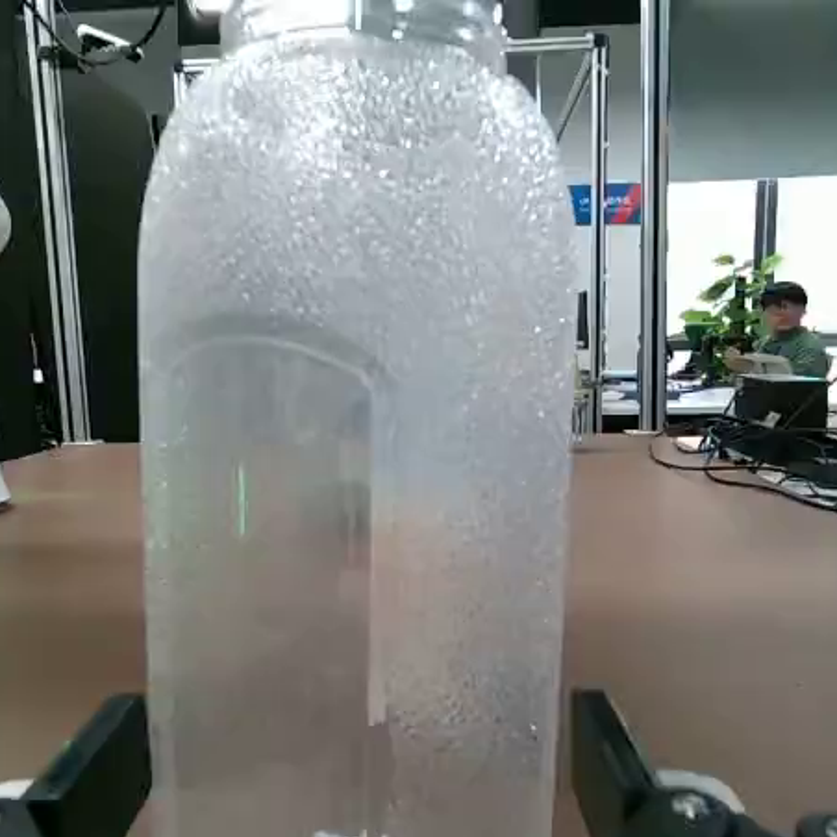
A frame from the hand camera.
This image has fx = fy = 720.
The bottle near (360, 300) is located 9 cm from the end effector's fingertips.
